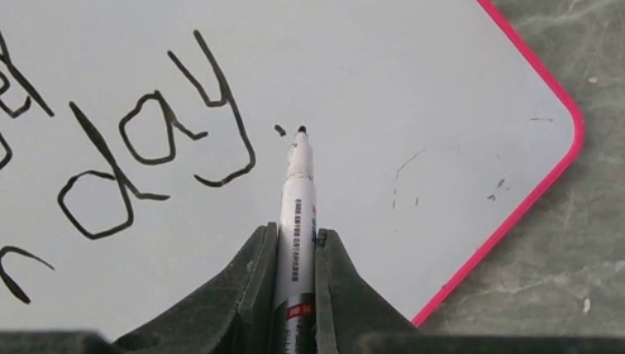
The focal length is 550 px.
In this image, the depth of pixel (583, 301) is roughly 32.6 cm.
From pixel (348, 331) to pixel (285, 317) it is 3.5 cm.
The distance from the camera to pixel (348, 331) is 8.1 cm.
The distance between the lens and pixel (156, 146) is 29.1 cm.
